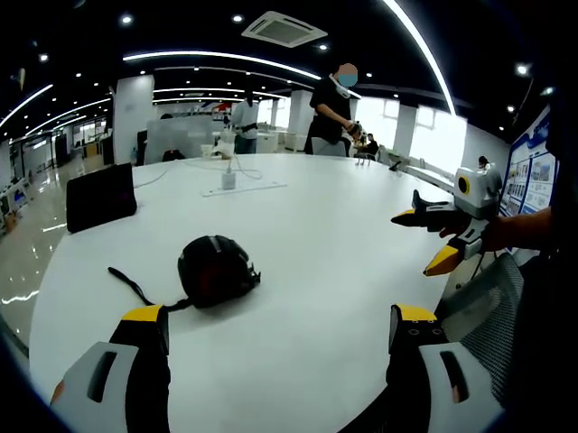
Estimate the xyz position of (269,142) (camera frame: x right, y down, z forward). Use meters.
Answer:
(-0.317, -1.707, 3.940)

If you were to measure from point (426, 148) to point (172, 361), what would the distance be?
5.770 m

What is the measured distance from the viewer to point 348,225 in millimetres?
478

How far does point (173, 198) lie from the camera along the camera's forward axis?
0.502m

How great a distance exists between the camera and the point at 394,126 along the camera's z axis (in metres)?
4.474

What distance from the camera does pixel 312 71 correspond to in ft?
12.959

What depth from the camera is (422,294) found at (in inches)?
10.45

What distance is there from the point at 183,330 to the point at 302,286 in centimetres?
18.5

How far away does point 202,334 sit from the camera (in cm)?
18.8

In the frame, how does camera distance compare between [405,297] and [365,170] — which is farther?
[365,170]

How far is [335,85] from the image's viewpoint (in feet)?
4.634

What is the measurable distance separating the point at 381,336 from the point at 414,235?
386 mm

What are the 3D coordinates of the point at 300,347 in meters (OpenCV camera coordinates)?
(0.019, 0.152, 0.190)

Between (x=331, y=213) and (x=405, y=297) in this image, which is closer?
(x=405, y=297)

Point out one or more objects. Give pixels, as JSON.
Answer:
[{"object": "blue boards", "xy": [532, 180]}]

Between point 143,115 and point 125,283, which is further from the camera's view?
point 143,115

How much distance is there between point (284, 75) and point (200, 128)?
493.6 cm

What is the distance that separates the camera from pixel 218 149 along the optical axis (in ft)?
3.240
